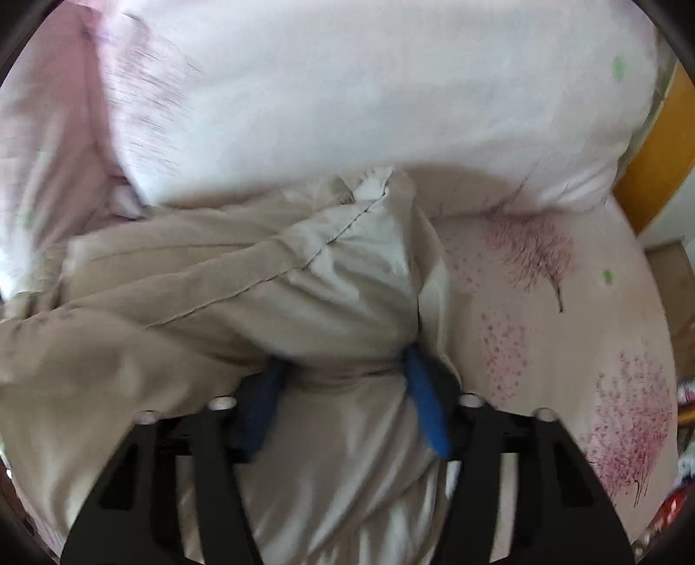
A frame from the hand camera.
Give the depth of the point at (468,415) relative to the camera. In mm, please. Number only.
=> 69
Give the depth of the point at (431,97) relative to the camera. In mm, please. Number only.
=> 110
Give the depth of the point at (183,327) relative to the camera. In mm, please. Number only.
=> 107
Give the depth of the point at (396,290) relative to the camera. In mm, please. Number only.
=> 116
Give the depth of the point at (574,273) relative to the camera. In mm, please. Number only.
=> 195
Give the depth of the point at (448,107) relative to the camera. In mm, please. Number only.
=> 113
